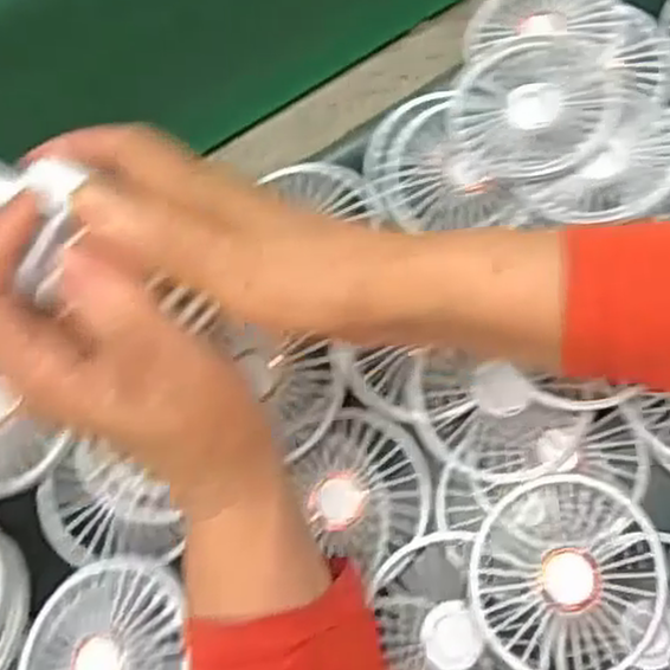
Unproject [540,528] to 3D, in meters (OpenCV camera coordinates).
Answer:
(0.099, 0.091, 0.414)

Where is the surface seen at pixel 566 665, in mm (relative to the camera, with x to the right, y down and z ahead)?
(106, 147, 398)

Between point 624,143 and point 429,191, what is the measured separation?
0.359 ft

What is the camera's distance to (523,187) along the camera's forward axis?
0.434 meters

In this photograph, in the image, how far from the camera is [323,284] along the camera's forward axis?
0.980 feet

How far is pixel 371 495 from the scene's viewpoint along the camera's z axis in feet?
1.488

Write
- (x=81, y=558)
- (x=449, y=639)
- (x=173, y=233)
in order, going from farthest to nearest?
(x=81, y=558) → (x=449, y=639) → (x=173, y=233)

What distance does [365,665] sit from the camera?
0.390m

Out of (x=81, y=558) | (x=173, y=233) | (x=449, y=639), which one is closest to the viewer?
(x=173, y=233)

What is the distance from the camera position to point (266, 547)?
0.341m

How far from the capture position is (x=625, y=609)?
40.0 cm

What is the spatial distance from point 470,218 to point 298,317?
0.611 ft

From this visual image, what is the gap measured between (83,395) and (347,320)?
0.091 m

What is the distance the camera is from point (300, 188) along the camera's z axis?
1.596ft

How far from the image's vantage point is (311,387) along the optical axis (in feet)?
1.545

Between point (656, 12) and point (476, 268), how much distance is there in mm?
268

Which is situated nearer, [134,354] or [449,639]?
[134,354]

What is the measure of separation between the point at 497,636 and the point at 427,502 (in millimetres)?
72

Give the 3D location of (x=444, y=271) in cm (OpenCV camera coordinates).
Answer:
(4.0, -2.3, 30.3)

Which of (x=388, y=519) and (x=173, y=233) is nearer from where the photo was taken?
(x=173, y=233)

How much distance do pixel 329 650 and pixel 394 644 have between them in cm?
7.4

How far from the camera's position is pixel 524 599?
0.405m
